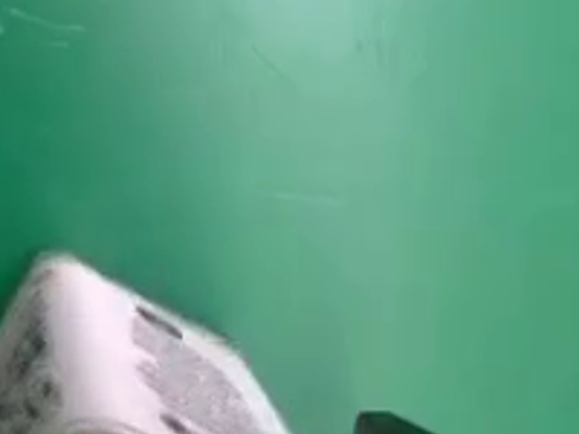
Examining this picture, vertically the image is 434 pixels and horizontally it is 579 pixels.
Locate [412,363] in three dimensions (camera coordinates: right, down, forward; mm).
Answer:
(22, 28, 186)

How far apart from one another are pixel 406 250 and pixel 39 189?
0.223 feet

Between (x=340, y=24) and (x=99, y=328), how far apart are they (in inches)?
2.73

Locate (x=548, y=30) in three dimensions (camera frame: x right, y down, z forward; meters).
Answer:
(0.043, -0.032, 0.178)

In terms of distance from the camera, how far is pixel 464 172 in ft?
0.591

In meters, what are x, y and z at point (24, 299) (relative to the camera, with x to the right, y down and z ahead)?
(-0.045, 0.014, 0.155)

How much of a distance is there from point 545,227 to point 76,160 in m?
0.087

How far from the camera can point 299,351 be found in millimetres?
180

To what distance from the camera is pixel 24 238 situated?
0.162 m

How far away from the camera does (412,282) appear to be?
0.182m

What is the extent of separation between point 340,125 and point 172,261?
1.49 inches

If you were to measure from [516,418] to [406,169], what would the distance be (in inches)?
2.18

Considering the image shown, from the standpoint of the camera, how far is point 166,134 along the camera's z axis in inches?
6.50

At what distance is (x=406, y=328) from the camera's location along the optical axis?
184mm

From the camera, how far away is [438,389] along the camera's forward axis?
7.41 inches

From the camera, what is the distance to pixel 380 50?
172mm

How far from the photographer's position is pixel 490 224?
0.602 feet
